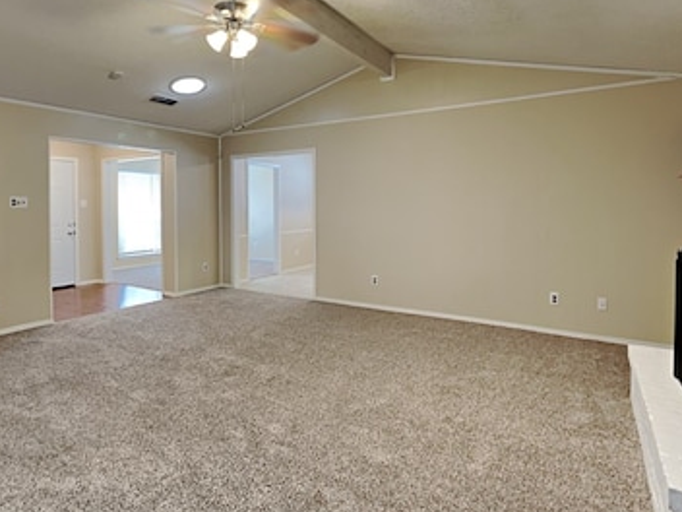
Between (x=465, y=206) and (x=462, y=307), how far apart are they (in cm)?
110

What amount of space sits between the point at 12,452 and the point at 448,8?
3832 mm

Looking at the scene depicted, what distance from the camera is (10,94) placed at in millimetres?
4618

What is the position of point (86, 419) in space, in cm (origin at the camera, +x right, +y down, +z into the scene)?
(-156, 97, 307)

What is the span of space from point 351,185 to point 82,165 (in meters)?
4.71

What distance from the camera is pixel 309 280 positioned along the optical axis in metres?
8.14

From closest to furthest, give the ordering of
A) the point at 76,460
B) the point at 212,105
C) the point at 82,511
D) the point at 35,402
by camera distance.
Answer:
1. the point at 82,511
2. the point at 76,460
3. the point at 35,402
4. the point at 212,105

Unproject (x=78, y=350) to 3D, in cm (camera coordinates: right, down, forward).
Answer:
(-236, 82, 445)

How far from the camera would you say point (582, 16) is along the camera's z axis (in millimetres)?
3231

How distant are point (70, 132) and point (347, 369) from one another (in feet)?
13.3

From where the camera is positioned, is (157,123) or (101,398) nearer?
(101,398)

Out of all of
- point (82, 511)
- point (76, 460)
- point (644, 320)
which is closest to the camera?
point (82, 511)

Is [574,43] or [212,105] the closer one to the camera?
[574,43]

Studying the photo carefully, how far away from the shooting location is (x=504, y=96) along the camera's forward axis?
5051 millimetres

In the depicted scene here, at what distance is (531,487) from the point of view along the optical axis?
2466 millimetres

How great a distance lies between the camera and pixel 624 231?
4657 millimetres

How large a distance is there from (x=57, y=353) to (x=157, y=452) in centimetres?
224

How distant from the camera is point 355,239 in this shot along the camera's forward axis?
6.20 meters

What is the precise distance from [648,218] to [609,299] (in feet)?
2.68

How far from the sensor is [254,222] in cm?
915

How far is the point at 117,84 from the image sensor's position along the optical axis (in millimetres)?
4874

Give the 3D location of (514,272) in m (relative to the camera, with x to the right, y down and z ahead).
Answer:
(1.76, 0.13, 5.20)

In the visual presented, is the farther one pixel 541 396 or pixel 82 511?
pixel 541 396
